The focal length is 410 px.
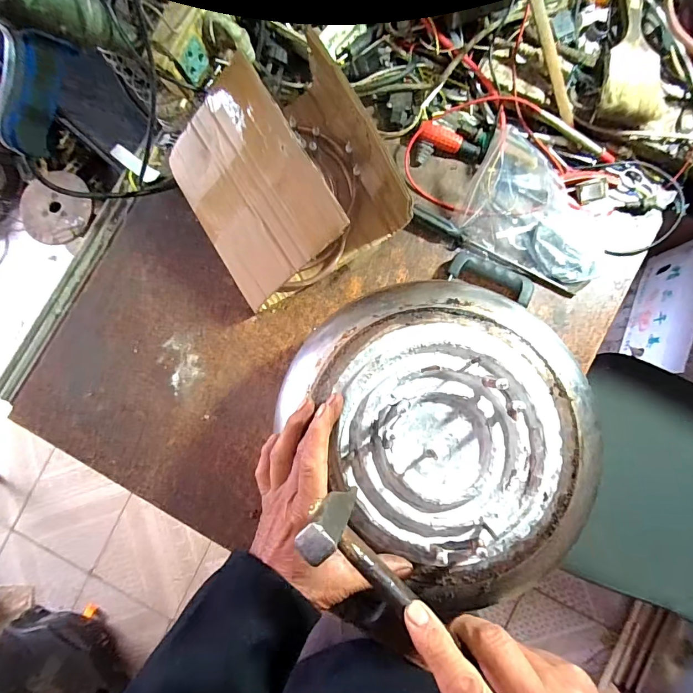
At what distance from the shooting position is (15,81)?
35.2 cm

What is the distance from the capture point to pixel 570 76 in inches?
18.98

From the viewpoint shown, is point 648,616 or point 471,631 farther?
point 648,616

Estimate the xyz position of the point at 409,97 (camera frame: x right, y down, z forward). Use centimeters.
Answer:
(8.1, -31.6, 51.8)

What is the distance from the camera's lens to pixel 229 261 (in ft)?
1.600

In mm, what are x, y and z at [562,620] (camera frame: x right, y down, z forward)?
(658, 833, 1242)

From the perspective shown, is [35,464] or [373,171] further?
[35,464]

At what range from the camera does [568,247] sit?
1.568 feet

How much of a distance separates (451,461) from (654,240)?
416 mm

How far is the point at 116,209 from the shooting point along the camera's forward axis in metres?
0.548

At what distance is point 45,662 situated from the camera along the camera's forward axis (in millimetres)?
1149

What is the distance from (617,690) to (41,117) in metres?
1.723

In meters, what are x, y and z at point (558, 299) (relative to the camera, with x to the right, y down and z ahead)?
(0.257, -0.057, 0.495)

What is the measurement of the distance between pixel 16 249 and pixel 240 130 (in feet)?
4.748

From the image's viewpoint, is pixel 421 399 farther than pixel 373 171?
No

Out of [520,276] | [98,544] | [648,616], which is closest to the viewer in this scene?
[520,276]

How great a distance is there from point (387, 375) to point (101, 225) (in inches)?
17.76

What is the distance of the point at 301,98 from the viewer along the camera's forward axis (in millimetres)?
515

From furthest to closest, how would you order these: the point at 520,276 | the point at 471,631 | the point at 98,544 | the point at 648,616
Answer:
the point at 98,544 → the point at 648,616 → the point at 520,276 → the point at 471,631

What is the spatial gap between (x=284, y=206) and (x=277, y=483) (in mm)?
269

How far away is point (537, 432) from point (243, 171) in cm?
38.2

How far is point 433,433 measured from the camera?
0.342 metres

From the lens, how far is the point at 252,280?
0.474 metres
